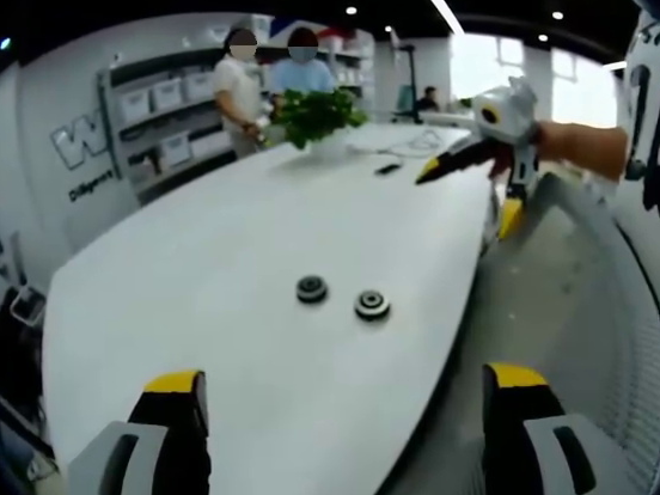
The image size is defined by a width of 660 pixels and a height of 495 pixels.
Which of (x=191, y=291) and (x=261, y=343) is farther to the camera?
(x=191, y=291)

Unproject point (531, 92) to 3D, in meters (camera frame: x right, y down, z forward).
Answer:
(0.225, -0.180, 0.179)

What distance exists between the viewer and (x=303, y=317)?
32.2 cm

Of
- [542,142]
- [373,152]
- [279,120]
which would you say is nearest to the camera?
[542,142]

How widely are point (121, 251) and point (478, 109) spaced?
2.901 feet

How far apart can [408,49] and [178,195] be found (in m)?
2.08

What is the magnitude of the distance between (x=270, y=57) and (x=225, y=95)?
176.4cm

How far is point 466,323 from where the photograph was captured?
0.30m

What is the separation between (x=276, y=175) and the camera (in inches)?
35.49

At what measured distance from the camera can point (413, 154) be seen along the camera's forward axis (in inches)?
37.63

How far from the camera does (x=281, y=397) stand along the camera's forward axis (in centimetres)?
22.8

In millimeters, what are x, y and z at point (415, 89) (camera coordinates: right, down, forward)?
(712, -1362, 1781)

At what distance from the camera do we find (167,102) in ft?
5.24

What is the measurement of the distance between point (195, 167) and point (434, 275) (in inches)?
112.51

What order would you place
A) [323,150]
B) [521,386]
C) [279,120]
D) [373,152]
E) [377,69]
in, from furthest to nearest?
1. [377,69]
2. [373,152]
3. [323,150]
4. [279,120]
5. [521,386]

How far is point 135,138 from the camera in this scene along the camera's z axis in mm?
1825

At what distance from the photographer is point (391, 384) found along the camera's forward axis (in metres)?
0.23

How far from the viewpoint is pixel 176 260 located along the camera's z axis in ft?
1.60

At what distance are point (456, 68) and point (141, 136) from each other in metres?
5.34

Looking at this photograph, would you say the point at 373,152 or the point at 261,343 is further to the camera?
the point at 373,152

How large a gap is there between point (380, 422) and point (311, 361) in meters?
0.10

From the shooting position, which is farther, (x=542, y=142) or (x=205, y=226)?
(x=205, y=226)

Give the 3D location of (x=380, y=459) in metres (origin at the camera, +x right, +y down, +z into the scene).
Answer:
(0.043, 0.187, 0.163)
